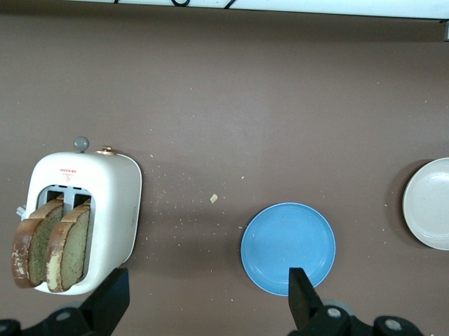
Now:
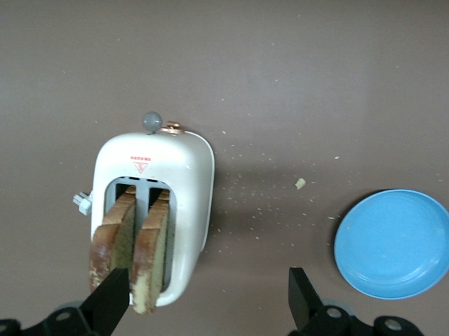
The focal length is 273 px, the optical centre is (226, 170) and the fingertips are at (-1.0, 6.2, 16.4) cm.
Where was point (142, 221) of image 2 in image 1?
[63, 217]
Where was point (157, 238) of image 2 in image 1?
[71, 228]
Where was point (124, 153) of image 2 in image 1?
[55, 166]
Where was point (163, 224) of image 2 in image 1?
[82, 221]
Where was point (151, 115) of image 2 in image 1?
[80, 139]
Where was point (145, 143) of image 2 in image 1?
[72, 159]
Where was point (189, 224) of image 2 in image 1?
[106, 223]
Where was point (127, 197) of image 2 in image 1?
[56, 201]
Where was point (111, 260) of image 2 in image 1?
[31, 244]
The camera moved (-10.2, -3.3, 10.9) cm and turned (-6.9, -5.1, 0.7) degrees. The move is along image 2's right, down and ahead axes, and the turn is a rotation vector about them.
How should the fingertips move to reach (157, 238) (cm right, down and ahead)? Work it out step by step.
Match in image 1: (71, 228)
Lens distortion: small
Without the rotation = (71, 228) rotated by (6.9, 5.1, -0.7) degrees = (105, 194)
Parallax in x = 105 - 157 = -52 px
Pixels from centre = 105 - 226 = -121 px
Depth = (focal length * move right - pixels from centre * move ahead) / parallax = (273 * (-10.2) - (-121) * 10.9) / (-52) = (-2784.6 - (-1318.9)) / (-52) = -1465.7 / (-52) = 28.2 cm
Right of the camera = (x - centre x) * depth / focal length = (157 - 226) * 28.2 / 273 = -7.1 cm
Down from the camera = (y - centre y) * depth / focal length = (238 - 170) * 28.2 / 273 = 7.0 cm
From the fingertips = (right, down, depth) - fingertips = (-7.1, 7.0, 28.2) - (-1.0, 6.2, 16.4) = (-6.1, 0.8, 11.8) cm
Between the fingers? no
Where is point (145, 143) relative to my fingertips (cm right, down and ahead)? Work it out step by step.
Match in image 1: (72, 159)
Lens distortion: small
Without the rotation = (72, 159) rotated by (6.9, 5.1, -0.7) degrees = (101, 129)
Parallax in x = 101 - 145 = -44 px
Pixels from centre = 101 - 226 = -125 px
Depth = (focal length * move right - pixels from centre * move ahead) / parallax = (273 * (-10.2) - (-125) * 10.9) / (-44) = (-2784.6 - (-1362.5)) / (-44) = -1422.1 / (-44) = 32.3 cm
Right of the camera = (x - centre x) * depth / focal length = (145 - 226) * 32.3 / 273 = -9.6 cm
Down from the camera = (y - centre y) * depth / focal length = (143 - 170) * 32.3 / 273 = -3.2 cm
From the fingertips = (right, down, depth) - fingertips = (-9.6, -3.2, 32.3) - (-1.0, 6.2, 16.4) = (-8.6, -9.4, 15.9) cm
Between the fingers? no
